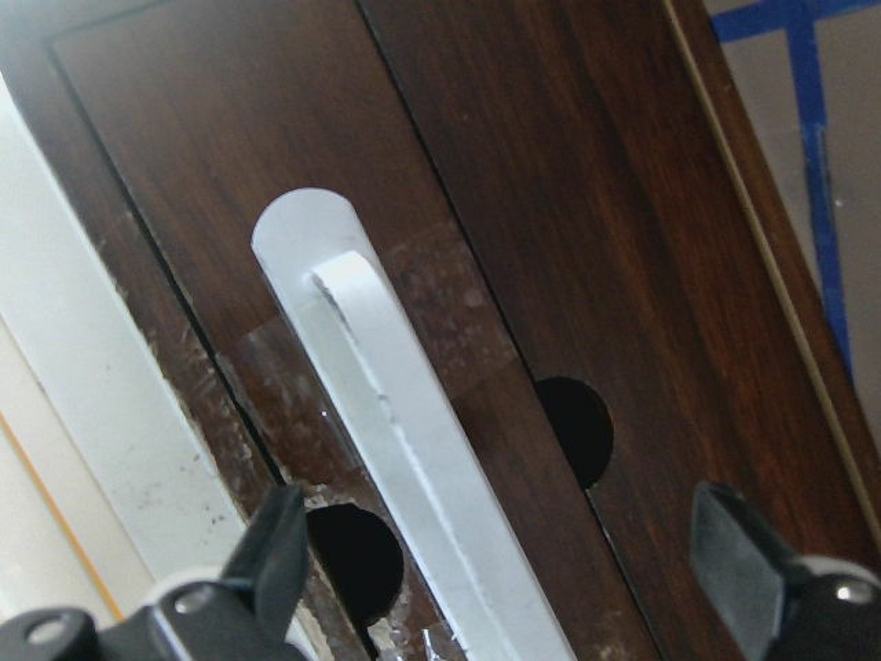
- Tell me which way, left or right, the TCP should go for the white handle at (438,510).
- left
